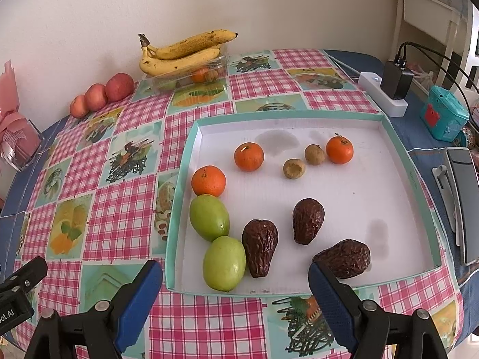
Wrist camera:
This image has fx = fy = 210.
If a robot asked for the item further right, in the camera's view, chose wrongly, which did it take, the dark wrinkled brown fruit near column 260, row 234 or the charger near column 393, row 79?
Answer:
The dark wrinkled brown fruit
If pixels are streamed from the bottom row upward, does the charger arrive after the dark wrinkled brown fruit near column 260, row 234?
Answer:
Yes
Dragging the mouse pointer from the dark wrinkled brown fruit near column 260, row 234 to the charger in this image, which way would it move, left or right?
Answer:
Right
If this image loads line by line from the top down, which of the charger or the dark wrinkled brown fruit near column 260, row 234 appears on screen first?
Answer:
The charger
